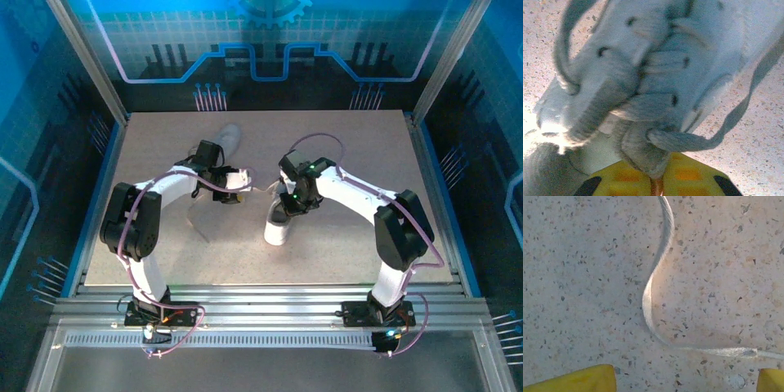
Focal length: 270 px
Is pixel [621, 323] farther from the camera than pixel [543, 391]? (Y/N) Y.
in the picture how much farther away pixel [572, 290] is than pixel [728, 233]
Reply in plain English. 1.6 inches behind.
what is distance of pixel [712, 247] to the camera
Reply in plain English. 5.9 inches from the camera.
